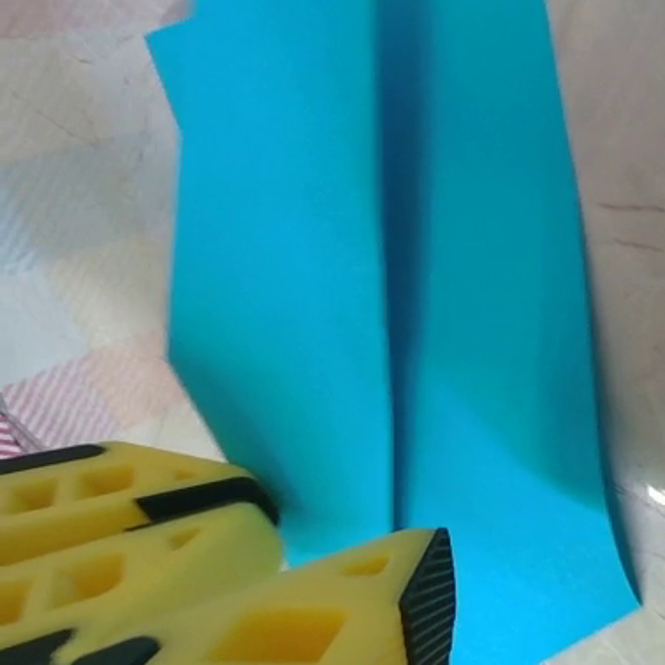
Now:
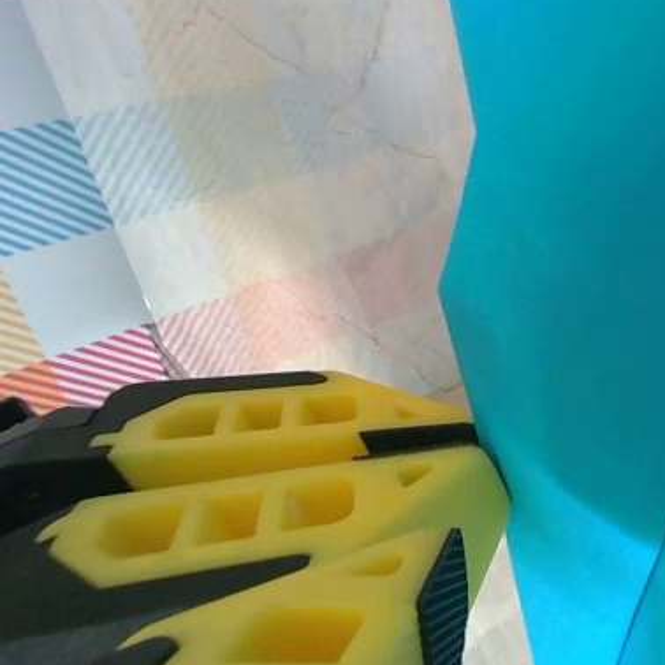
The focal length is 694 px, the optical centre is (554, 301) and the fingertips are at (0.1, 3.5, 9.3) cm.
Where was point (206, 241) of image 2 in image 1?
[52, 302]
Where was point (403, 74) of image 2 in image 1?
[165, 152]
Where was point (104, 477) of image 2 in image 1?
out of view
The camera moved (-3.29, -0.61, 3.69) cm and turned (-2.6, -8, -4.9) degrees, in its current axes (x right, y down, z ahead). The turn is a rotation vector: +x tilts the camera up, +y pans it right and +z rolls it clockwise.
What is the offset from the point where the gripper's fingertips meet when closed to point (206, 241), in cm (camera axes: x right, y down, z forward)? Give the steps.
Same point in image 1: (52, 302)
Lens distortion: too large to triangulate
Estimated depth ≈ 28.9 cm
Right of the camera = (x − centre x) × depth ÷ focal length = (206 − 554) × 28.9 ÷ 694 = -14.5 cm
Down from the camera = (y − centre y) × depth ÷ focal length = (241 − 301) × 28.9 ÷ 694 = -2.5 cm
From the fingertips = (right, down, depth) − fingertips = (-14.5, -2.5, 28.9) − (0.1, 3.5, 9.3) = (-14.6, -6.0, 19.6) cm
Between the fingers? no
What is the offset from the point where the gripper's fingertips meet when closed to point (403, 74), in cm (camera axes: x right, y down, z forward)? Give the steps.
Same point in image 1: (165, 152)
Lens distortion: small
With the camera's turn undone = (165, 152) rotated by (2.6, 8, 4.9) degrees = (294, 102)
Shift in x = 294 − 403 = -109 px
Pixels from centre = 294 − 554 = -260 px
Depth = (focal length × move right − pixels from centre × move ahead) ÷ shift = (694 × (-3.29) − (-260) × 3.69) ÷ (-109) = (-2283.26 − (-959.4)) ÷ (-109) = -1323.86 ÷ (-109) = 12.1 cm
Right of the camera = (x − centre x) × depth ÷ focal length = (403 − 554) × 12.1 ÷ 694 = -2.6 cm
Down from the camera = (y − centre y) × depth ÷ focal length = (74 − 301) × 12.1 ÷ 694 = -4.0 cm
From the fingertips = (right, down, depth) − fingertips = (-2.6, -4.0, 12.1) − (0.1, 3.5, 9.3) = (-2.7, -7.5, 2.8) cm
Between the fingers? no
